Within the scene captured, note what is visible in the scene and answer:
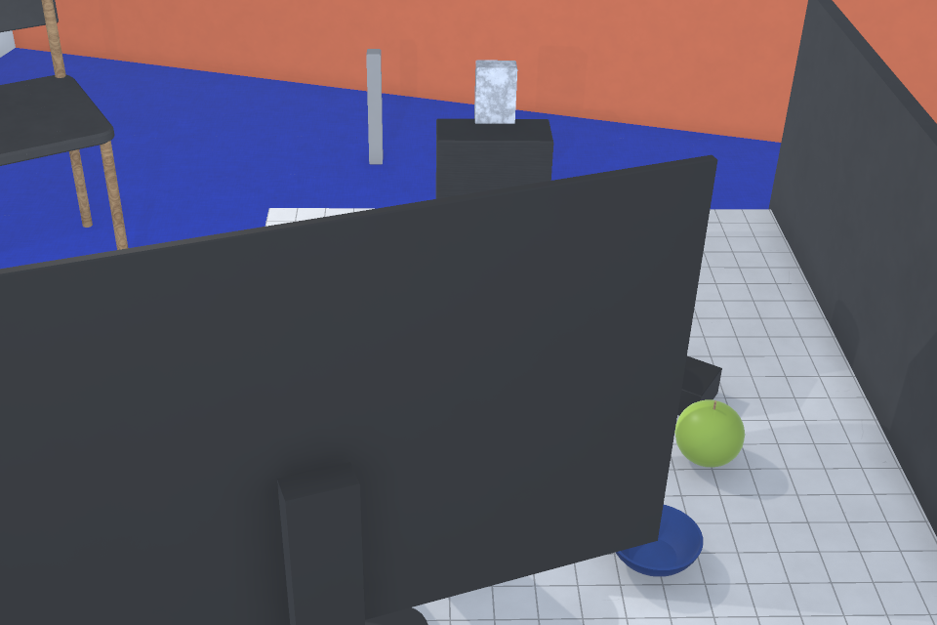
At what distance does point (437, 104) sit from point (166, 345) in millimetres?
3501

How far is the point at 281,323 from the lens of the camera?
2.577 ft

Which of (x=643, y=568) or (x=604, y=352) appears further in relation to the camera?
(x=643, y=568)

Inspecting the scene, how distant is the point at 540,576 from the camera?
1.158m

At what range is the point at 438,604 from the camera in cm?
112.5

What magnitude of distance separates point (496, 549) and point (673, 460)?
1.252ft

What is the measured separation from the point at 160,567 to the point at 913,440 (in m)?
0.818

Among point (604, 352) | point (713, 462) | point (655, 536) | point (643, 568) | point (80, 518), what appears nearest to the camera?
point (80, 518)

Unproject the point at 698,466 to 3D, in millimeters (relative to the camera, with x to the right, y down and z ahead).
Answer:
(253, 169, 1299)

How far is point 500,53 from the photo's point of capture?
4054 mm

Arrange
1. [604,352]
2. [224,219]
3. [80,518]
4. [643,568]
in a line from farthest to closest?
[224,219] > [643,568] > [604,352] > [80,518]

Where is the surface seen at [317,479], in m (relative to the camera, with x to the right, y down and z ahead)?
(-0.109, 0.121, 0.856)

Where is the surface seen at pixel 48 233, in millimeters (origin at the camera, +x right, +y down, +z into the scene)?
(-1202, -225, 3376)

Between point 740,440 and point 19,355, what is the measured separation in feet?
2.598

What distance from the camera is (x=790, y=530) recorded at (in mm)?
1219

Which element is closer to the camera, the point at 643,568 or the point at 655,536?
the point at 655,536

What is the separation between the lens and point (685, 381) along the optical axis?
136.2 cm

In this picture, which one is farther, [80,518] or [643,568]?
[643,568]

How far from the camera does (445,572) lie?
978 mm

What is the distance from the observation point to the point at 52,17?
3062mm

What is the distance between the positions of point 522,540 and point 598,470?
0.289 feet

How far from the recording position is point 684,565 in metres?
1.132

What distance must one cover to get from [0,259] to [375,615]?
261.6cm
